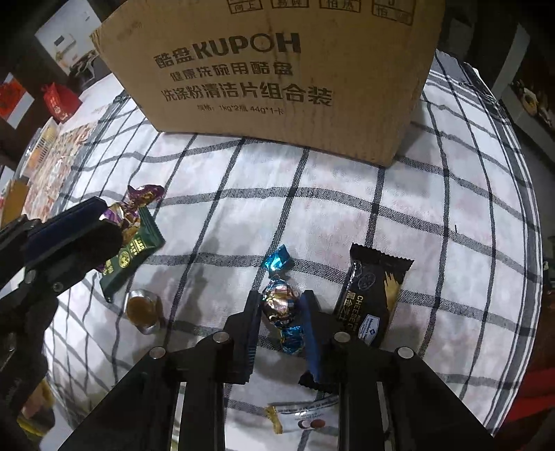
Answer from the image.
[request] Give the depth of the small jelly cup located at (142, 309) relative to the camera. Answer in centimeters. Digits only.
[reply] 13.1
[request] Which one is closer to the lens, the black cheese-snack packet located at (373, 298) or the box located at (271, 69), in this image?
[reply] box
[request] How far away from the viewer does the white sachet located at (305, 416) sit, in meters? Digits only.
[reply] 0.098
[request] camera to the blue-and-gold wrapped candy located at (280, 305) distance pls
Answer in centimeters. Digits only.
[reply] 11.3
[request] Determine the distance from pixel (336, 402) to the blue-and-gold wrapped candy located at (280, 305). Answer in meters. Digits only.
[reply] 0.074
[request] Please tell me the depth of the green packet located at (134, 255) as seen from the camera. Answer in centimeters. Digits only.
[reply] 14.7
